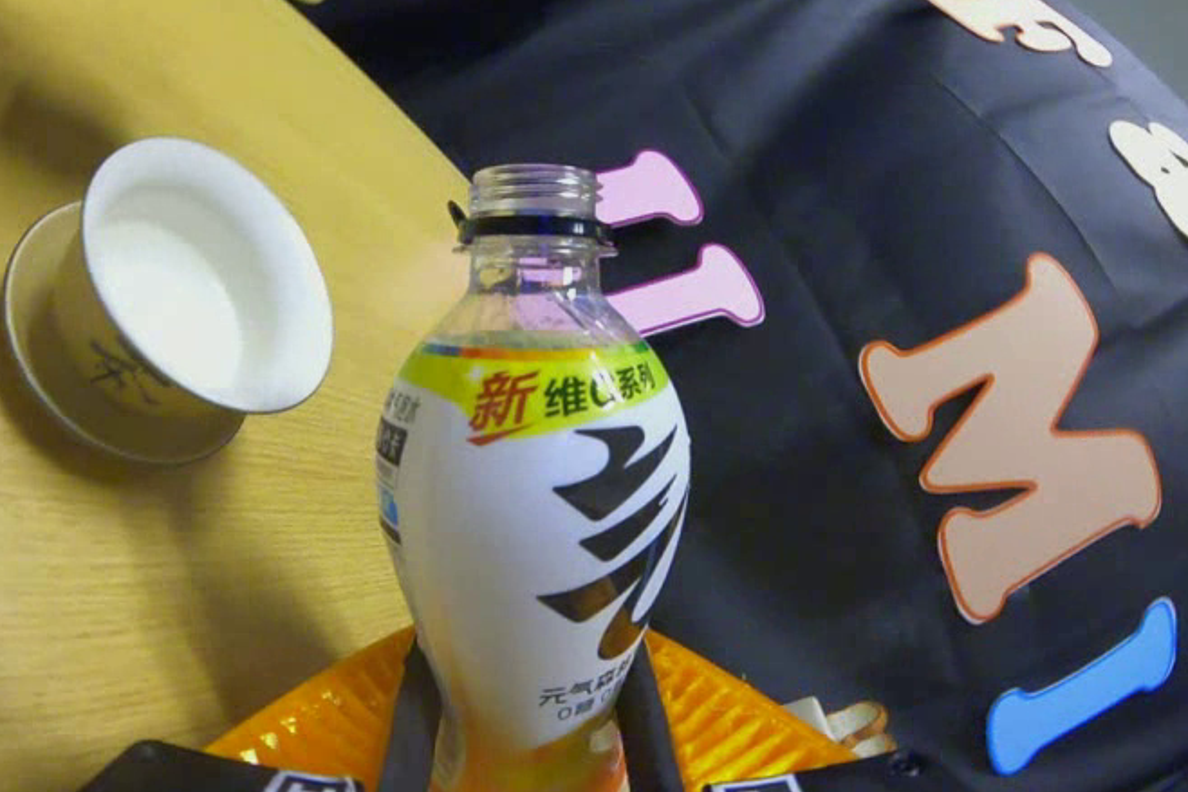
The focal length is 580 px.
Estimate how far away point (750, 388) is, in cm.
63.0
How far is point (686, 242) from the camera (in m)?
0.686
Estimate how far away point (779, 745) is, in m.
0.083
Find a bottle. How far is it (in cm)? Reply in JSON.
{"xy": [537, 500], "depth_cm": 8.5}
